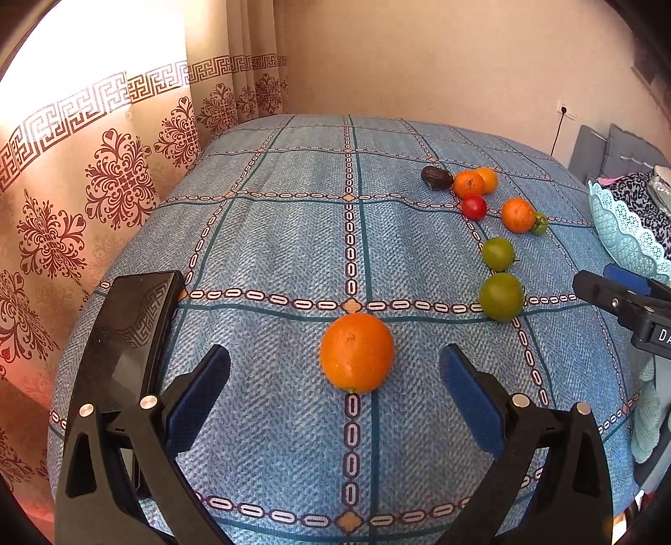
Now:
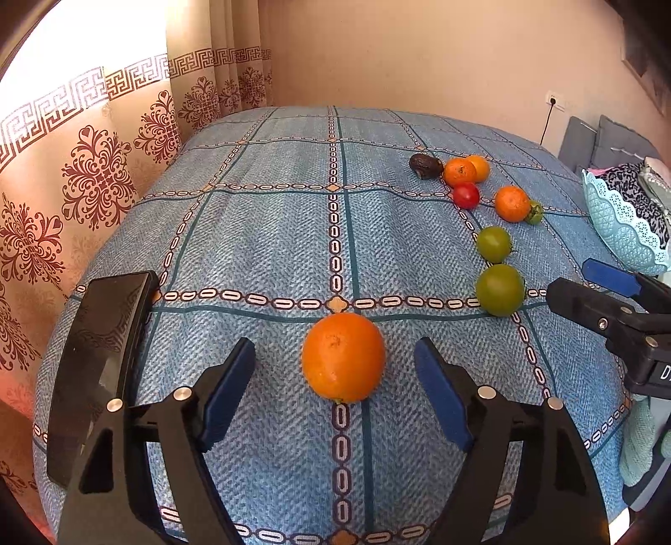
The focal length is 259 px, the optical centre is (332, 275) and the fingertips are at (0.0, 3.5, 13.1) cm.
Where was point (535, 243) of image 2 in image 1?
[539, 253]
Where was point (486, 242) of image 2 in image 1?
[491, 251]
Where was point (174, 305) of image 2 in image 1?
[200, 303]
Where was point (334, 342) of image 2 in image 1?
[349, 338]
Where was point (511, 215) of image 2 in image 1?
[516, 226]
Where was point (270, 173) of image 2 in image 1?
[289, 182]
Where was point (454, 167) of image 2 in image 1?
[463, 180]
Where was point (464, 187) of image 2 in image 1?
[472, 199]
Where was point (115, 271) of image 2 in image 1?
[140, 269]
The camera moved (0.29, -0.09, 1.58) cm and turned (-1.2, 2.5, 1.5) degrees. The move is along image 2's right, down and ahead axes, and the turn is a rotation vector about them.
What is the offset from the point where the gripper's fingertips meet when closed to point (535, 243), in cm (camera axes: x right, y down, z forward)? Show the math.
Match in image 1: (539, 253)
Lens distortion: too large to triangulate
Depth ≈ 19.9 cm
Right of the camera ≈ 20.3 cm
Down from the camera ≈ -3.1 cm
From the fingertips = (right, down, depth) - fingertips = (20.3, -3.1, 19.9) - (0.0, 3.5, 13.1) = (20.3, -6.6, 6.8) cm
Would closing now pinch that exact spot? no
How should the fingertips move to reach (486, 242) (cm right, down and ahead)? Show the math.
Match in image 1: (491, 251)
Lens distortion: too large to triangulate
Depth ≈ 17.2 cm
Right of the camera ≈ 11.8 cm
Down from the camera ≈ -2.5 cm
From the fingertips = (right, down, depth) - fingertips = (11.8, -2.5, 17.2) - (0.0, 3.5, 13.1) = (11.8, -6.0, 4.1) cm
Would closing now pinch that exact spot? no
